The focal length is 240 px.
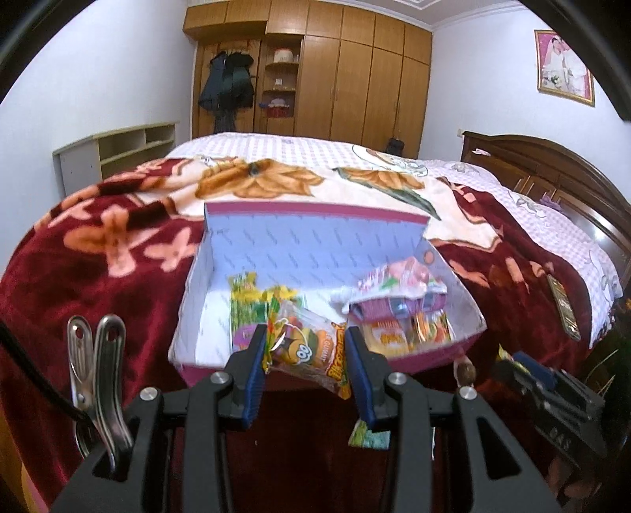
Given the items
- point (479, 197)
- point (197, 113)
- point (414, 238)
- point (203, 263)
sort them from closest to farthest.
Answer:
point (203, 263) → point (414, 238) → point (479, 197) → point (197, 113)

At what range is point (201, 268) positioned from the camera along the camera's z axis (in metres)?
0.238

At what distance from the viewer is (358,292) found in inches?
8.42

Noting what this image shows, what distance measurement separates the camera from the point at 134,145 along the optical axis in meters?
1.197

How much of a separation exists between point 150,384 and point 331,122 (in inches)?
115.57

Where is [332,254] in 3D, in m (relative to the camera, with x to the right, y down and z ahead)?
(0.036, -0.020, 0.309)

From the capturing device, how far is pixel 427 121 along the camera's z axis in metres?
2.340

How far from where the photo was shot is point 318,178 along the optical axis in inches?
24.99

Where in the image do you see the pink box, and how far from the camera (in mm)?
(316, 213), 266 mm

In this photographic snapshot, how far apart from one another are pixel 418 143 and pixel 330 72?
141.9cm

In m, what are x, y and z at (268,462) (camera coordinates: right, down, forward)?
(-0.027, 0.143, 0.137)

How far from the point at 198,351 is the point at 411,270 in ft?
0.691

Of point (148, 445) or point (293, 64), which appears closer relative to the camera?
point (148, 445)

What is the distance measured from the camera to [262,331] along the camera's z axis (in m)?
0.111

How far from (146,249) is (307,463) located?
0.333m

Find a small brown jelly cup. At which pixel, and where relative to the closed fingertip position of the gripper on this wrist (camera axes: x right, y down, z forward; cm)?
(465, 369), offset (17.1, 7.1, 6.8)

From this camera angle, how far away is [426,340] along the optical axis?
0.209m

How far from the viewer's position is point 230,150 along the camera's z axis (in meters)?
0.825

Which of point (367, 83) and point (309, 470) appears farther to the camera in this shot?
point (367, 83)
